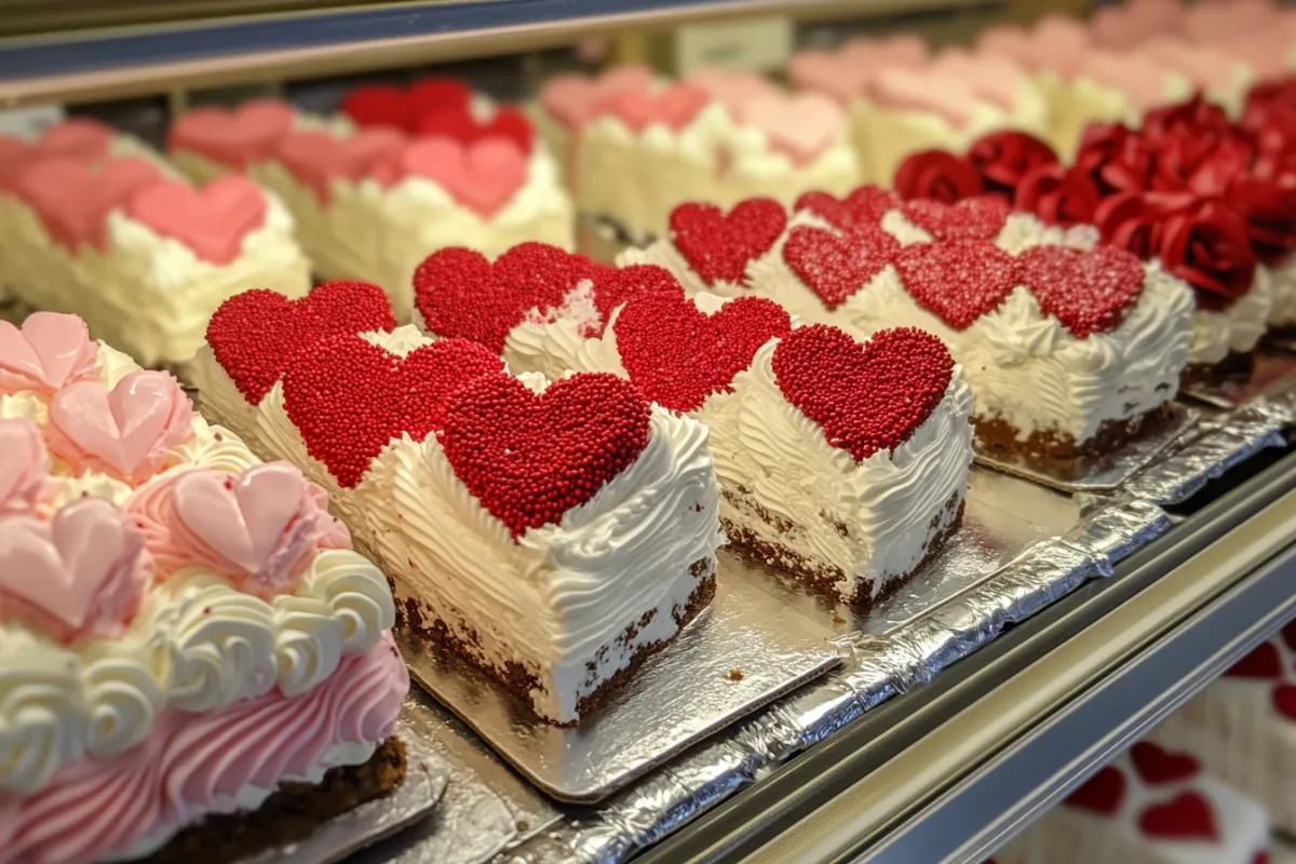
Query: I'm curious how wide the pink frosting heart at (x=251, y=524) is.
A) 0.133 m
B) 0.033 m
C) 0.017 m
D) 0.067 m
Result: B) 0.033 m
Query: What length does the red sprinkle heart at (x=375, y=395) have?
A) 0.107 m
B) 0.017 m
C) 0.057 m
D) 0.031 m
Result: C) 0.057 m
Query: Okay, the pink frosting heart at (x=251, y=524) versus the red icing rose at (x=1206, y=248): which one's closer to the camera?
A) the red icing rose
B) the pink frosting heart
Result: B) the pink frosting heart
Query: i need the depth for the pink heart decoration at (x=119, y=423)
A) 0.131 m
B) 0.236 m
C) 0.425 m
D) 0.768 m
Result: C) 0.425 m
Query: I'd like to know the distance between the red sprinkle heart at (x=375, y=395) and the pink frosting heart at (x=251, y=524).
A) 0.195 m
B) 0.090 m
C) 0.042 m
Result: B) 0.090 m
